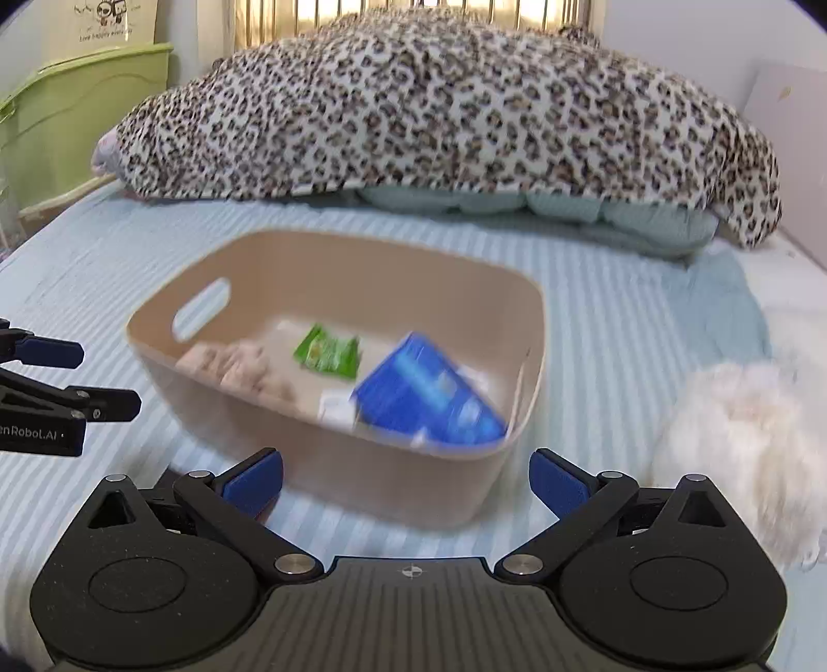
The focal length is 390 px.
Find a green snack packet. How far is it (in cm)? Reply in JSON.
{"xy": [327, 352], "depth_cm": 37.6}
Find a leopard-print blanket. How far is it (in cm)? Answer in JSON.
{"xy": [440, 119], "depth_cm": 51.7}
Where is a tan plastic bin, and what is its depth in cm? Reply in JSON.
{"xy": [290, 440], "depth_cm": 20.8}
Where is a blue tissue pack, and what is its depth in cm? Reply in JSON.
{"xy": [428, 398], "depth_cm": 25.6}
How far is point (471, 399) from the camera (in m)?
0.26
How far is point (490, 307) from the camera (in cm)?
33.7
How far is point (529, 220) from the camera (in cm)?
66.2
